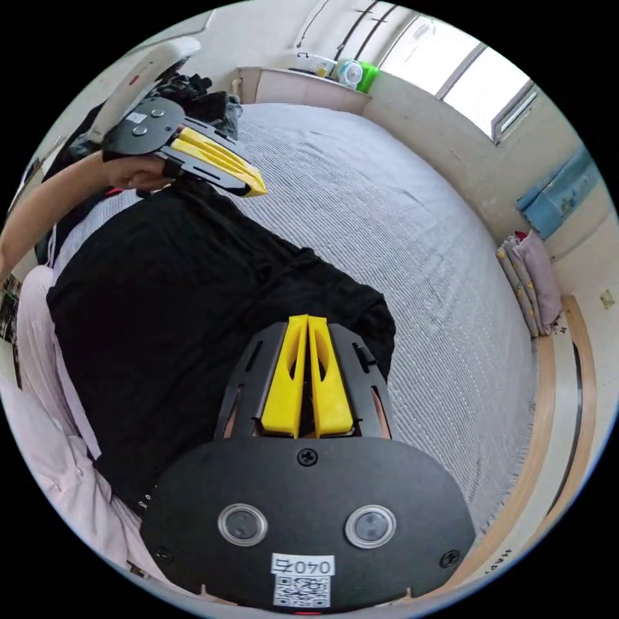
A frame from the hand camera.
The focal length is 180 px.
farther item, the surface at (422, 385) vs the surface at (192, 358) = surface at (422, 385)
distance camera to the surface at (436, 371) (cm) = 29.7
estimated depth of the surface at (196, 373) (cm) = 17.1
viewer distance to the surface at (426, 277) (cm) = 37.3
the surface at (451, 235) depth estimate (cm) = 52.8
